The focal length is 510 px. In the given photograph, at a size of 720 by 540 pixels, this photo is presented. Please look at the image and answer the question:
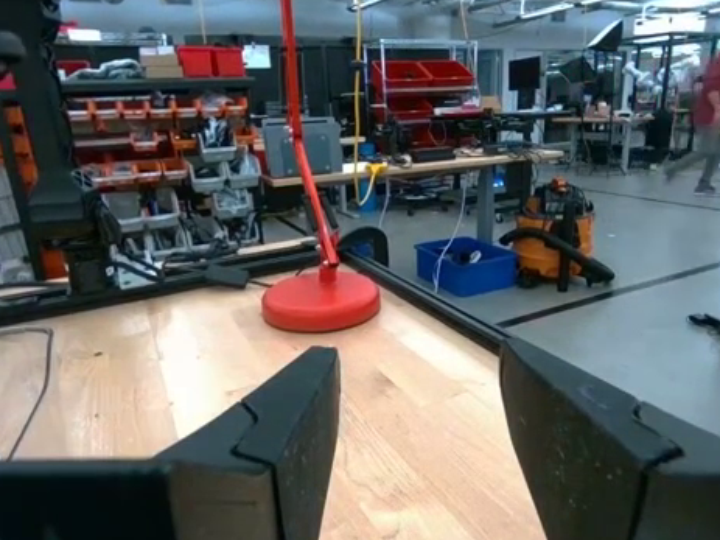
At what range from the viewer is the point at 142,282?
0.705 meters

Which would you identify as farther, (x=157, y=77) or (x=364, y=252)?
(x=157, y=77)

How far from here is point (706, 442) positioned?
0.060 metres

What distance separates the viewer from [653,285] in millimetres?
2654

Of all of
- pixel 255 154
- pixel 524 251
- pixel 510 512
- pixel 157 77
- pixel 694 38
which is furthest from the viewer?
pixel 694 38

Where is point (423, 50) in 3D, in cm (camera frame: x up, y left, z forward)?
(220.8, -64.5, 501.2)

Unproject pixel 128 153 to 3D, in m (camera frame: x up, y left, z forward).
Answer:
(0.484, 0.962, 2.093)

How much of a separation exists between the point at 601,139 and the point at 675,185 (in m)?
0.889

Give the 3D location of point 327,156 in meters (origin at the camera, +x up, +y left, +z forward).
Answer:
(0.520, 0.148, 2.300)

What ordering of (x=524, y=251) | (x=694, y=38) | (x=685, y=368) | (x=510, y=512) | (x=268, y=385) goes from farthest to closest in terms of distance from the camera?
1. (x=694, y=38)
2. (x=524, y=251)
3. (x=685, y=368)
4. (x=510, y=512)
5. (x=268, y=385)

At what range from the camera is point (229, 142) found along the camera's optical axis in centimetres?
214.6

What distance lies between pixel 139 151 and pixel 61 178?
5.366 ft

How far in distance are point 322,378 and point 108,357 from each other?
0.524m

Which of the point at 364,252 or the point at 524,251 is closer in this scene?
the point at 364,252

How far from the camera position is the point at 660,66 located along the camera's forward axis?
4.992 metres

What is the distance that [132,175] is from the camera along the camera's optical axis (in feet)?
6.720

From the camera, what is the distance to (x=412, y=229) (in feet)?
12.744

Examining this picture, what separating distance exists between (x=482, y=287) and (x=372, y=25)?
11.132ft

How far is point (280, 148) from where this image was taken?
2.204m

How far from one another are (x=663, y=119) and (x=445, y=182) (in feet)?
7.961

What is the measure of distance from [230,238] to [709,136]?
4.683 metres

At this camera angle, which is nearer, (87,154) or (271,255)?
(271,255)

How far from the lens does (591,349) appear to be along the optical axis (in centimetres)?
205.6
